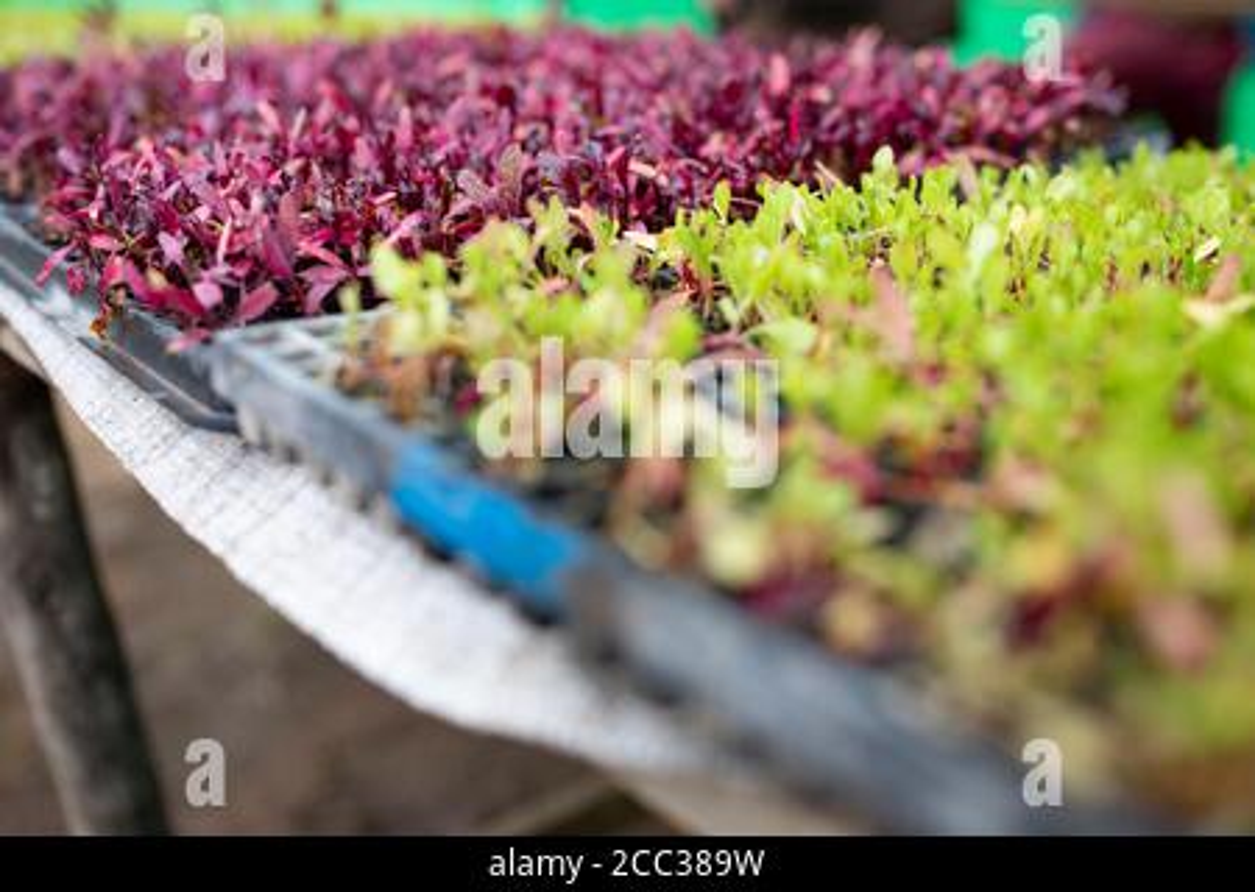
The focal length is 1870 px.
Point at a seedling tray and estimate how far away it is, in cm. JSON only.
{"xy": [640, 611], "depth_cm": 64.9}
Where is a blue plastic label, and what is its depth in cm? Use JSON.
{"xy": [486, 528], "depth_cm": 70.9}
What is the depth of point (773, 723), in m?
0.62
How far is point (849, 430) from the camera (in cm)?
70.4
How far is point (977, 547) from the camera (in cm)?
65.1
